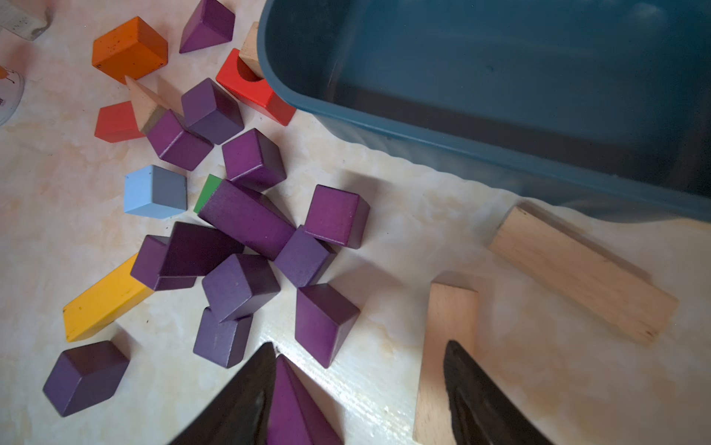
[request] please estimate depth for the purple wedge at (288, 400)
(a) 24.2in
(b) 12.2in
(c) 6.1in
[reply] (c)
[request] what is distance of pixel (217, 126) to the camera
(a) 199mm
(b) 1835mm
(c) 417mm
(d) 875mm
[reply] (a)
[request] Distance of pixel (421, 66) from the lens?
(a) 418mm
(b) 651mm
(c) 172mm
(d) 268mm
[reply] (c)
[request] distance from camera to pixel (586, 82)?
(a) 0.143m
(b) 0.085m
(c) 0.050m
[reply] (a)
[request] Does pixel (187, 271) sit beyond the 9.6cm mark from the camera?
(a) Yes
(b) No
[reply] (a)
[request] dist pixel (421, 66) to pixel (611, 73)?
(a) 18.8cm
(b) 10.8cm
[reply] (b)
